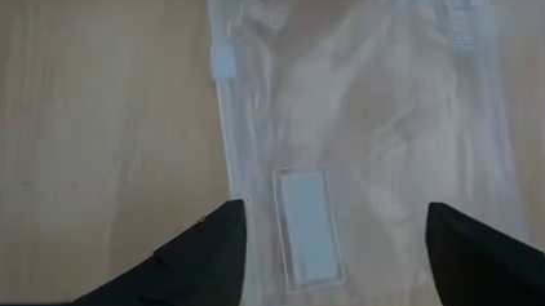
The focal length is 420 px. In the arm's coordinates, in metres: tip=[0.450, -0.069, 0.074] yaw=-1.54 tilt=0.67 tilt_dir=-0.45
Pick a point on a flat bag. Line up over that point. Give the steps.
Flat bag: at (366, 145)
Spot straight below the gripper: (258, 226)
Error right in the picture: about 0.050 m
Error up in the picture: about 0.038 m
Picture right, in the arm's axes = (cos(yaw), sin(yaw)) = (cos(-1.54), sin(-1.54)) = (0.031, -1.000)
Picture up, in the arm's axes = (-sin(yaw), cos(yaw)) = (1.000, 0.031)
Move = error right * picture right + error up * picture up = 0.050 * (0.031, -1.000) + 0.038 * (1.000, 0.031) = (0.040, -0.049) m
New position = tip + move = (0.450, -0.069) + (0.040, -0.049) = (0.490, -0.118) m
Distance to move = sqrt(0.040^2 + (-0.049)^2) = 0.063 m
Lined up before the move (within 0.02 m)? 0.063 >= 0.02, so no
